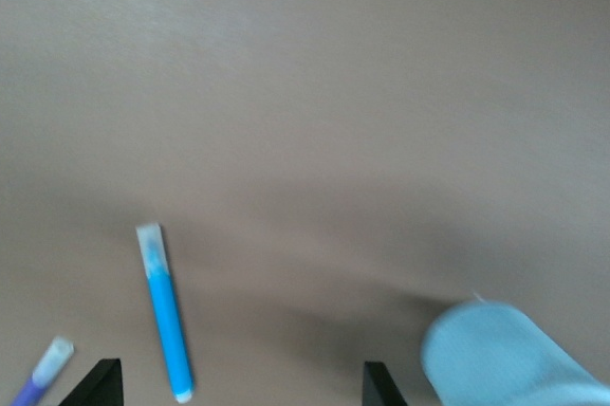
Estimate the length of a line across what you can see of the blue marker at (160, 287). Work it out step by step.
True size: about 13.4 cm
Opposite edges: (147, 225), (184, 401)
Size in the image = sqrt((184 - 147)^2 + (401 - 225)^2) = 180 px
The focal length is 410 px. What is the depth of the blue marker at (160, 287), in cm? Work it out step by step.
Distance from the camera = focal length * true size / size in the image = 410 * 13.4 / 180 = 30.5 cm
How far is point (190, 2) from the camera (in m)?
0.243
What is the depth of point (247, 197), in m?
0.270
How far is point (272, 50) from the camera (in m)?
0.247
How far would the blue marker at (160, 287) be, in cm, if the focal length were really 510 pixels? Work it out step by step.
Distance from the camera = focal length * true size / size in the image = 510 * 13.4 / 180 = 38.0 cm
